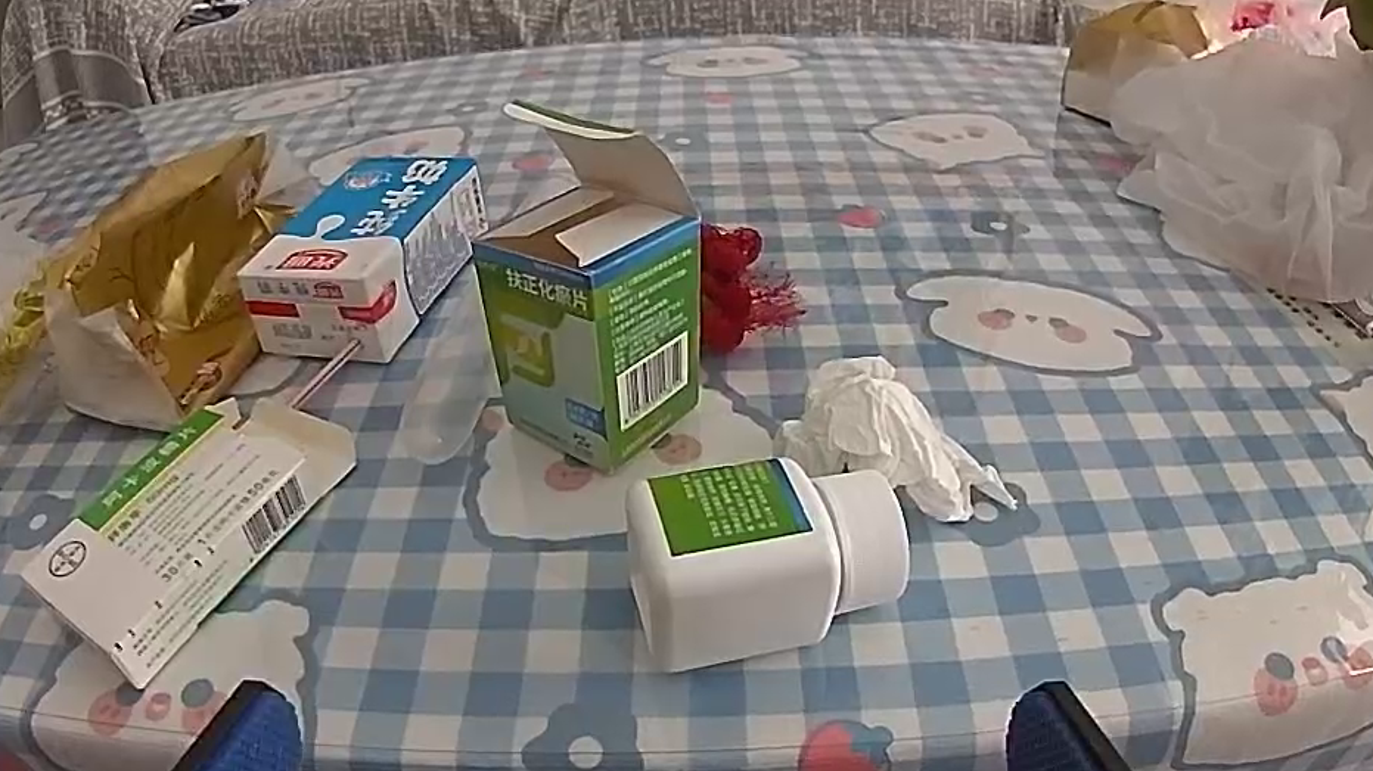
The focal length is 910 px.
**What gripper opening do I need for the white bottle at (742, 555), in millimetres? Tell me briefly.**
Width-wise, the white bottle at (742, 555) comes in at 50 mm.

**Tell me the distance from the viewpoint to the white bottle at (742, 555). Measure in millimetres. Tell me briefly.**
The z-distance from the camera to the white bottle at (742, 555) is 217 mm.

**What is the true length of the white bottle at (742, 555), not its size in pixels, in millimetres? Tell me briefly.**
End to end, the white bottle at (742, 555) spans about 72 mm.

